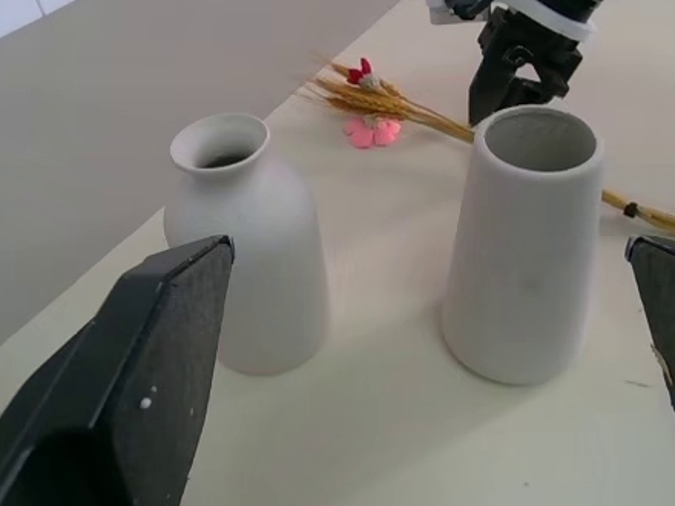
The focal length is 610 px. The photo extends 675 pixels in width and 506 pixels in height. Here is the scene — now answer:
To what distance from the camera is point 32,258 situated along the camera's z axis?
1.407 feet

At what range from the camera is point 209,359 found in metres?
0.094

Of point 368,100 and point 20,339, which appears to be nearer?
point 20,339

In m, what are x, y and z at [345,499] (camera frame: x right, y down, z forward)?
(0.004, 0.118, 0.296)

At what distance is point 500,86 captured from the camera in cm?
41.9

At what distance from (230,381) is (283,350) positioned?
0.126 feet

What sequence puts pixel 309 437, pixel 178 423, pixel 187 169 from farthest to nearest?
pixel 309 437
pixel 187 169
pixel 178 423

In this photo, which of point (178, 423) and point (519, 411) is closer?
point (178, 423)

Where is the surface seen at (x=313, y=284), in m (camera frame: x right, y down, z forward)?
(-0.012, 0.016, 0.324)

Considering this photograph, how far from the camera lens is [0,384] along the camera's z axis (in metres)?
0.359

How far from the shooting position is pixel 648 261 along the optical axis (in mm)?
90

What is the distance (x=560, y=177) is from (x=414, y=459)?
157 mm

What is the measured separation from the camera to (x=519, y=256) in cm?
26.3

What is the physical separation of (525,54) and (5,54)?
1.830 ft

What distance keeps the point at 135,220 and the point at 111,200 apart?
0.116 feet

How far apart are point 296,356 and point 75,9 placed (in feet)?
1.930

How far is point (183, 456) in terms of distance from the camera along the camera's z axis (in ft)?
0.265

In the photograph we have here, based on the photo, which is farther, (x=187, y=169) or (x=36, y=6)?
(x=36, y=6)

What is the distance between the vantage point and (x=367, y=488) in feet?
0.978

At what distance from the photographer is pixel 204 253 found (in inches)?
3.71

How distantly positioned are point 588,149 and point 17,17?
0.690 m

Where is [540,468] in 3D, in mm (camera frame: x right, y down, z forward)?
(99, 104, 293)

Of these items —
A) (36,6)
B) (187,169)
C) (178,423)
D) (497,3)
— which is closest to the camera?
(178,423)
